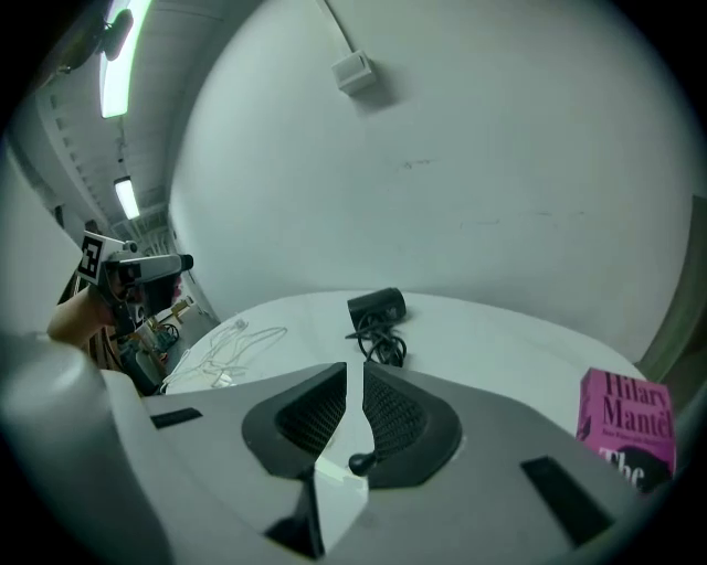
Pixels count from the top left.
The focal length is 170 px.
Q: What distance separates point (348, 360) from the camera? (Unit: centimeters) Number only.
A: 29.7
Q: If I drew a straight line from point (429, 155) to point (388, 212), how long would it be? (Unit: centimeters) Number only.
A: 16.3
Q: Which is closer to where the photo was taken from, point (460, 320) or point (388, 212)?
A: point (460, 320)
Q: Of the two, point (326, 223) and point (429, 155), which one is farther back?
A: point (326, 223)
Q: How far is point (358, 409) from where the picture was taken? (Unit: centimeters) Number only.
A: 20.3
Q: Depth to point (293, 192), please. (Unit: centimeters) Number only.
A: 50.0
